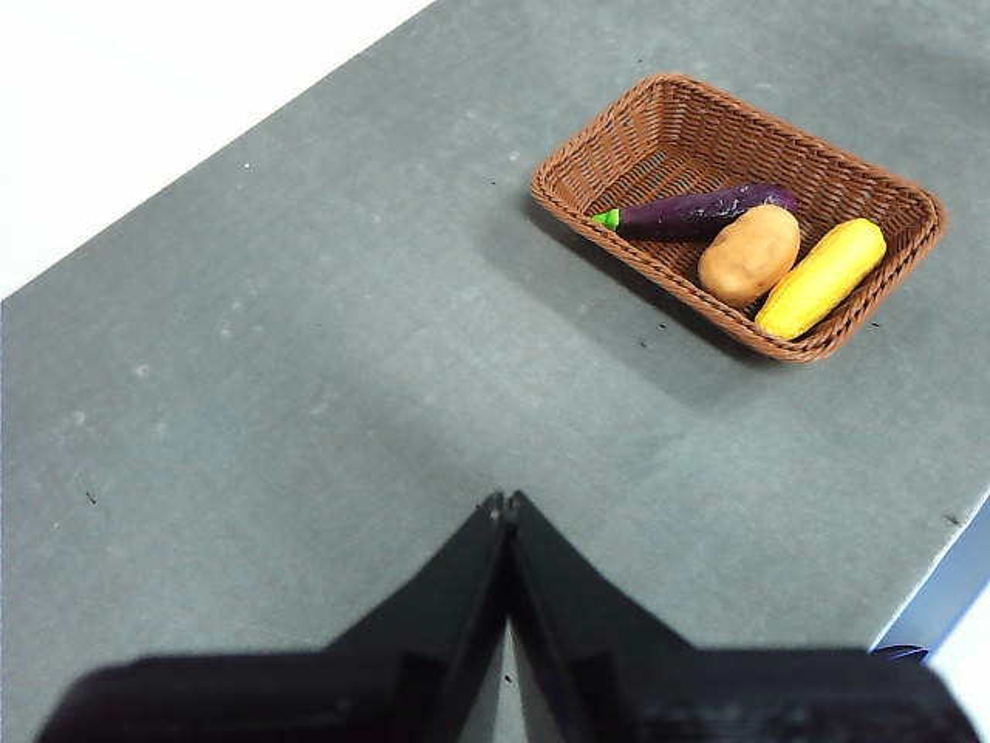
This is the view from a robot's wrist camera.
The real-world length of the brown wicker basket comes to approximately 12 inches.
Between the brown wicker basket and the purple eggplant, the greater distance from the camera belongs to the brown wicker basket.
For the yellow corn cob versus the grey table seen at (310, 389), the deeper object is the grey table.
